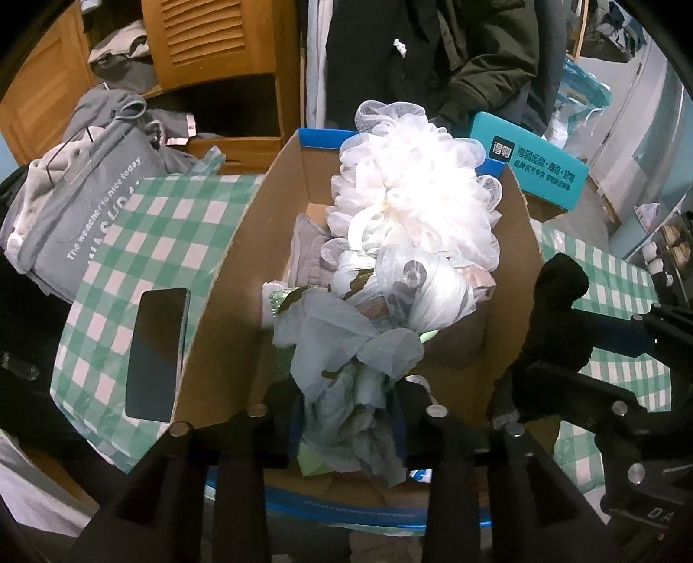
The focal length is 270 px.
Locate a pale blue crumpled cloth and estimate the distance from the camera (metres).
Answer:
[347, 360], 0.088 metres

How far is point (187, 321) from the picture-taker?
0.853 feet

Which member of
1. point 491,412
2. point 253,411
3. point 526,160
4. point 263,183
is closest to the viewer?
point 253,411

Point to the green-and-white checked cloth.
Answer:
(113,277)

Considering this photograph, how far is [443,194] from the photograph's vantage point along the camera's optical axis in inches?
6.21

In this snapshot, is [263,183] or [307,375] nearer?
[307,375]

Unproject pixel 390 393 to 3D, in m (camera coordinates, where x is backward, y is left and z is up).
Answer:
(-0.090, -0.016, -0.037)

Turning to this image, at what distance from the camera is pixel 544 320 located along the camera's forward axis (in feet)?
0.33

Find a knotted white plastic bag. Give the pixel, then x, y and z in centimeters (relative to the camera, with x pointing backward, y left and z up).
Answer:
[416, 286], at (-10.3, -2.8, 0.2)

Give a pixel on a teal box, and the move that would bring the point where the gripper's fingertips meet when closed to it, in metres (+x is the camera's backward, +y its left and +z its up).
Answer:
[529, 160], offset (-0.274, -0.383, 0.308)

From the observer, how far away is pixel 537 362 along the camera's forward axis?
87 mm

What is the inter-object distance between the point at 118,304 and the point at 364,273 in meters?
0.34

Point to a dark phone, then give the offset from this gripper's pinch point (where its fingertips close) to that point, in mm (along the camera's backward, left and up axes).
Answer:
(158,353), offset (-103, 204, -33)

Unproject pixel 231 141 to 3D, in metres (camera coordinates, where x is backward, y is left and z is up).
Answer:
(-0.650, 0.341, 0.449)

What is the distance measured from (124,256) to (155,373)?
0.19m

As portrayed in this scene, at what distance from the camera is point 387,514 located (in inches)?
3.99

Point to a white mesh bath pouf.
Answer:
(412, 190)

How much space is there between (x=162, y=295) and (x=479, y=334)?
0.35 metres

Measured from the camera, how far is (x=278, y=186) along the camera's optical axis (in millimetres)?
221

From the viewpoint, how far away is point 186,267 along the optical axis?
11.44 inches

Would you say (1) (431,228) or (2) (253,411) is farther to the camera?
(1) (431,228)

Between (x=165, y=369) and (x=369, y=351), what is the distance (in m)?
0.25

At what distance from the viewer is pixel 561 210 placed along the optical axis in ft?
1.58
